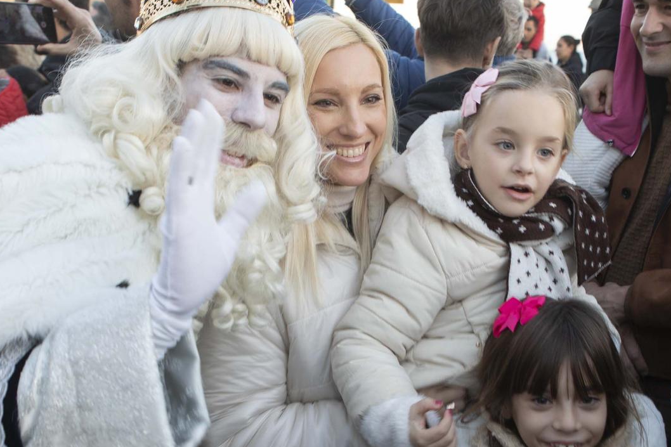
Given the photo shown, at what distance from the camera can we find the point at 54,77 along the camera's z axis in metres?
3.12

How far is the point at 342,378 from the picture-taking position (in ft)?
5.65

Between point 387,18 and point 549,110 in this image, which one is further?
point 387,18

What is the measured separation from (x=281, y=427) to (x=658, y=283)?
44.4 inches

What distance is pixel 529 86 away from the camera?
77.6 inches

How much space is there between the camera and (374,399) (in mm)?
1643

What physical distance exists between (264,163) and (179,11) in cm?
41

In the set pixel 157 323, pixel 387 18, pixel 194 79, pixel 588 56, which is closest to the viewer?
pixel 157 323

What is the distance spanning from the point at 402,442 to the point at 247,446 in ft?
1.22

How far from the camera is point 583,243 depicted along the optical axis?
201 cm

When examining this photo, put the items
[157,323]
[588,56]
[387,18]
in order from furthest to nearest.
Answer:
[387,18] → [588,56] → [157,323]

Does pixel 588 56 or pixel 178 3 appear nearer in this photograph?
pixel 178 3

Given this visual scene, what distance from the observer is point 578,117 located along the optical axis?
2.61m

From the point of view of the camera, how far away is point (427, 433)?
1585 millimetres

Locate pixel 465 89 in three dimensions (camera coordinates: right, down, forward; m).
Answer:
(0.48, -0.49, 2.83)

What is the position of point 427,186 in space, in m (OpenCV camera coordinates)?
(0.23, -0.09, 1.93)

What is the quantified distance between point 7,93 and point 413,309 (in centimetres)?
274

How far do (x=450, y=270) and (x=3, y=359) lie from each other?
1.02m

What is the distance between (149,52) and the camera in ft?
6.08

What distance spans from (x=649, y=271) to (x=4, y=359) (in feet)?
5.56

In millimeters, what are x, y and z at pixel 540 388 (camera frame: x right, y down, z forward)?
(453, 365, 1632)

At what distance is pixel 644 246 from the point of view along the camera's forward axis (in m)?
2.29
